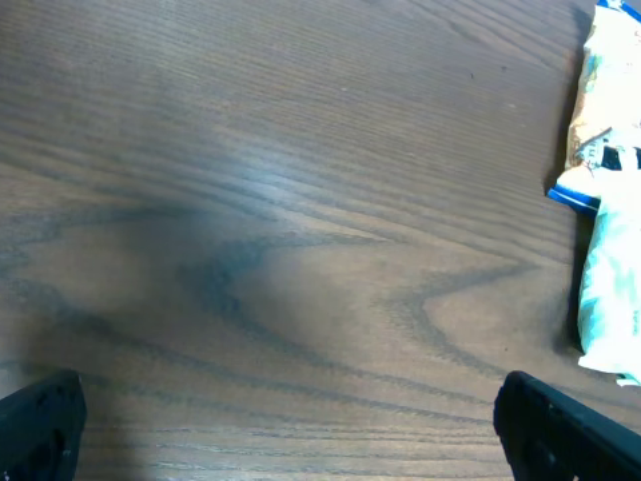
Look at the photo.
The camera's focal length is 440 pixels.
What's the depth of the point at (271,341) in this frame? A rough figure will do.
about 8in

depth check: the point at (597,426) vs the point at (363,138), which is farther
the point at (363,138)

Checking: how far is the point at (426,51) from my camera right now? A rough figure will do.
about 13in

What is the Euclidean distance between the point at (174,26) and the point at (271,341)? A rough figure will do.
about 7in

